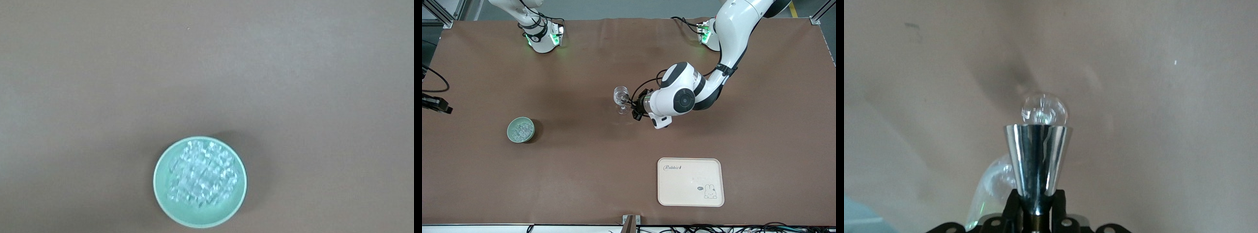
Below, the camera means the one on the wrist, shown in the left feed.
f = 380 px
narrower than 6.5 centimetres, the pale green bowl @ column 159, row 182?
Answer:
no
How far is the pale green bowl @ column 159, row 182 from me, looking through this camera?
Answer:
552 millimetres
